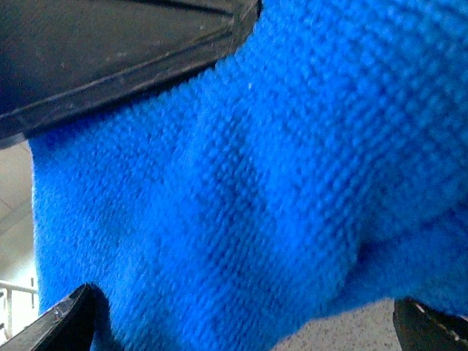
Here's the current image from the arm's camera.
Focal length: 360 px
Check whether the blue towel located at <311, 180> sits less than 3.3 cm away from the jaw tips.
no

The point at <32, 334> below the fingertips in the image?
yes

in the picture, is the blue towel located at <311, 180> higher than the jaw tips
yes

